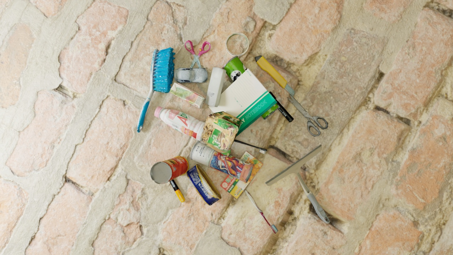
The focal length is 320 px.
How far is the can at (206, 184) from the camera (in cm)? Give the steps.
Edge pixels: (191, 168), (215, 202)
True size parallel to the image plane ≈ 14.6 cm
Apparent size = √((215 - 191)² + (202 - 168)²) = 42 px
Distance from the camera = focal length · true size / apparent size = 320 · 14.6 / 42 = 111.2 cm
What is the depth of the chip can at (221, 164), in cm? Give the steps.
Edge pixels: (192, 149), (251, 174)
True size parallel to the image plane ≈ 22.2 cm
Apparent size = √((251 - 192)² + (174 - 149)²) = 64 px
Distance from the camera = focal length · true size / apparent size = 320 · 22.2 / 64 = 111.0 cm
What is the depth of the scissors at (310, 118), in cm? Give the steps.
Edge pixels: (289, 94), (324, 129)
True size parallel to the image plane ≈ 17.4 cm
Apparent size = √((324 - 289)² + (129 - 94)²) = 49 px
Distance from the camera = focal length · true size / apparent size = 320 · 17.4 / 49 = 113.6 cm
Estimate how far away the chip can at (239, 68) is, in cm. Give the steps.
Edge pixels: (228, 61), (271, 113)
True size parallel to the image plane ≈ 23.8 cm
Apparent size = √((271 - 228)² + (113 - 61)²) = 67 px
Distance from the camera = focal length · true size / apparent size = 320 · 23.8 / 67 = 113.7 cm
